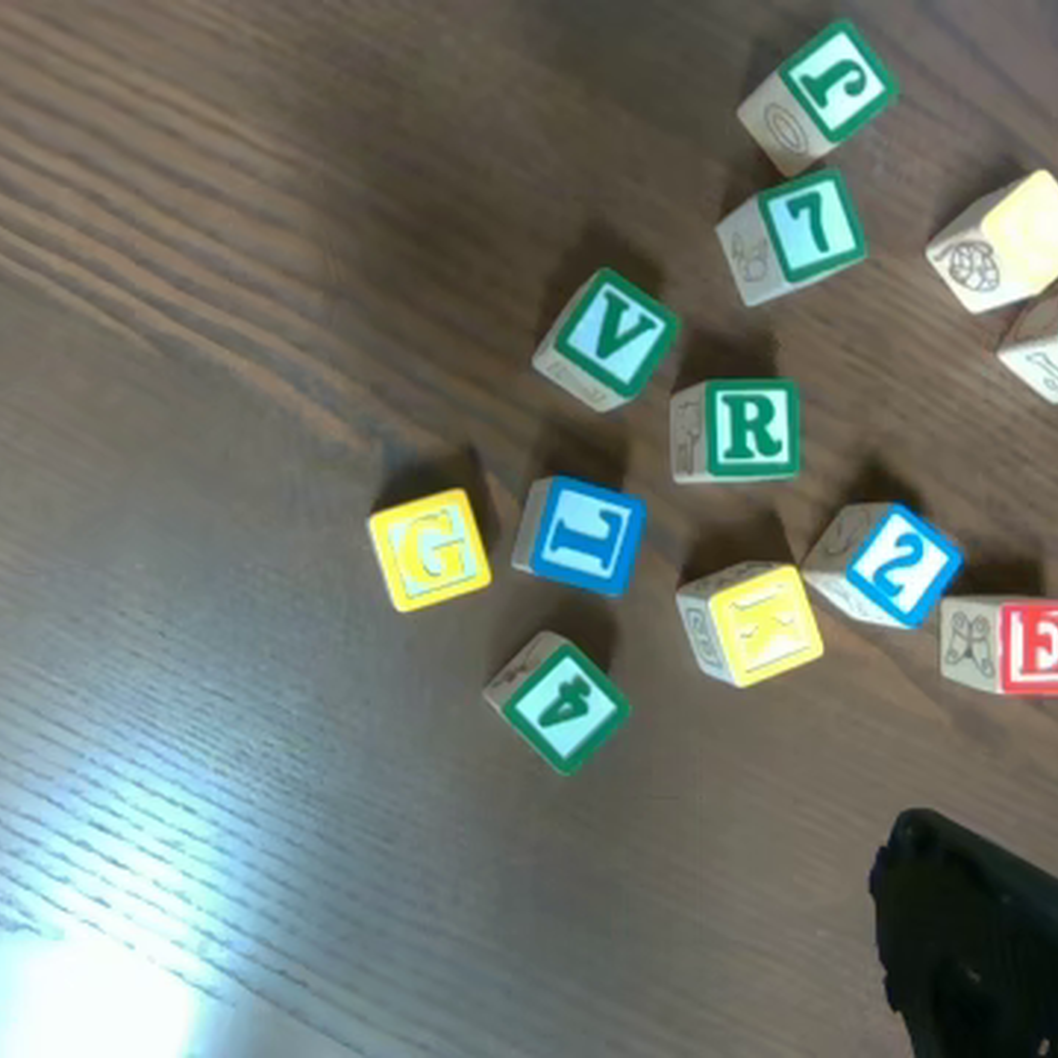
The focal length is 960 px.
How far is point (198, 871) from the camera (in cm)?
30.5
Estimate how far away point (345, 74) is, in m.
0.308
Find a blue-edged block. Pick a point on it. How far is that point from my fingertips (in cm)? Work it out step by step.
Where the fingertips would meet: pixel (414, 867), depth ≈ 9.5 cm
Blue-edged block: pixel (583, 518), depth ≈ 28.6 cm
Ahead = object depth − fingertip depth = 28.6 − 9.5 = 19.1 cm
Right of the fingertips ≈ 4.8 cm
Down from the fingertips ≈ -3.7 cm
Distance = √(ahead² + right² + down²) = √(19.1² + 4.8² + (-3.7)²) = 20.0 cm
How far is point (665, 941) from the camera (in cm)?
32.0
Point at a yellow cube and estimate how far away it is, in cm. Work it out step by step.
Location: (427, 542)
Opposite edges: (381, 567), (478, 534)
Size in the image = √((478 − 381)² + (567 − 534)²) = 102 px
Physical size ≈ 3.0 cm
Depth = focal length × physical size ÷ size in the image = 960 × 3.0 ÷ 102 = 28.2 cm
